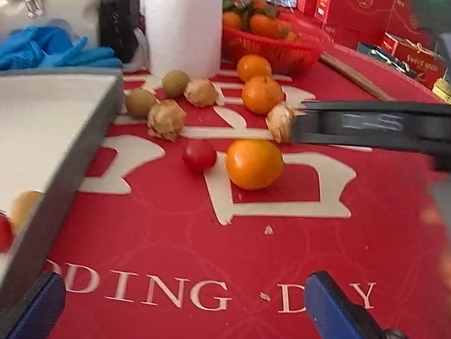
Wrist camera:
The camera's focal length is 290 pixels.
Can you see whether the paper towel roll or the cherry tomato at (200, 155) is farther from the camera? Return JSON. Answer: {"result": "paper towel roll"}
Width across the cherry tomato at (200, 155), please. Use inches. No need to be exact. Return JSON. Answer: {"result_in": 1}
Report the depth value at the large orange at (261, 93). Use inches. No need to be exact. Return JSON. Answer: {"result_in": 9}
